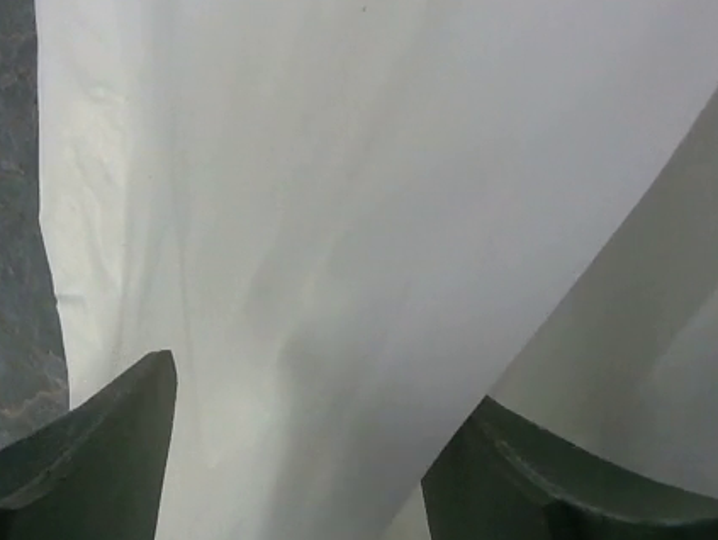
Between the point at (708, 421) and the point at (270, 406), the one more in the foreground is the point at (708, 421).
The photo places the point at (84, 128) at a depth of 9.2 inches.
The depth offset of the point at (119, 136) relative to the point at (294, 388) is 1.4 inches.
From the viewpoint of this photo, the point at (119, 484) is 3.9 inches away.
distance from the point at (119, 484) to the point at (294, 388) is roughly 3.8 inches
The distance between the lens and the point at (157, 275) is 8.6 inches.
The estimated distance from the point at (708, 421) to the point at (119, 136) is 7.7 inches.
